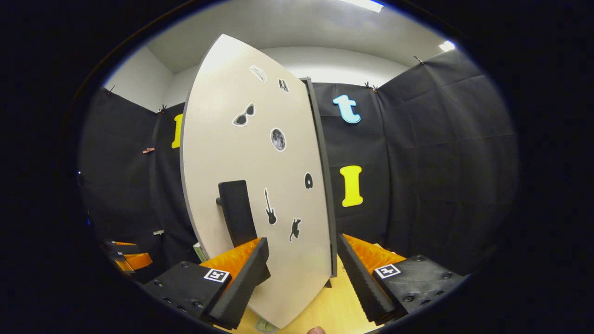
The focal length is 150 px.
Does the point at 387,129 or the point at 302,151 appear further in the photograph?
the point at 387,129

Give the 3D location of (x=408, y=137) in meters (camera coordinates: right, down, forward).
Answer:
(0.682, -0.232, 0.715)

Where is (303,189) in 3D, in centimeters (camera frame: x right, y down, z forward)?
(1.2, 4.2, 29.3)

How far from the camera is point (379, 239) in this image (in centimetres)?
90.1

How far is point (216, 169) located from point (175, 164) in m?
0.91

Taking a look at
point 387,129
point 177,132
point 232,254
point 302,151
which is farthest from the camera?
point 387,129

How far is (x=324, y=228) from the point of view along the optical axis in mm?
360

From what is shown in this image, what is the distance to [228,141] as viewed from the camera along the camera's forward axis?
15.6 centimetres

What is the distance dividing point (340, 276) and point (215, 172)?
2.244 ft

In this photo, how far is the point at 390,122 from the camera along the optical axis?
2.729 feet

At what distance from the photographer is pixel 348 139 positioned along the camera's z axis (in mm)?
876

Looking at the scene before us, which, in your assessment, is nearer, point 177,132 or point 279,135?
point 279,135

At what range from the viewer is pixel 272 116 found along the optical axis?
234 mm

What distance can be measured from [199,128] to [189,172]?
0.174 feet

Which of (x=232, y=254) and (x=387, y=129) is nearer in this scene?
(x=232, y=254)

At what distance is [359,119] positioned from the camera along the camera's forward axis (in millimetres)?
882

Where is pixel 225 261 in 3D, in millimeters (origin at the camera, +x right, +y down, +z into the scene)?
(-55, 79, 83)

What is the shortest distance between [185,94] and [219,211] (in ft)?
4.14

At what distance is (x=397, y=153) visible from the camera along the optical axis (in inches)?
32.37

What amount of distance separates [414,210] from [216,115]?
3.413 feet

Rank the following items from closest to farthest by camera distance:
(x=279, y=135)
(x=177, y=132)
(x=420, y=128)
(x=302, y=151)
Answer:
(x=279, y=135) → (x=302, y=151) → (x=420, y=128) → (x=177, y=132)

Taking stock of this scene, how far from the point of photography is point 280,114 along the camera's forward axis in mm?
256

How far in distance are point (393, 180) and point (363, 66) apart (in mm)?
1171
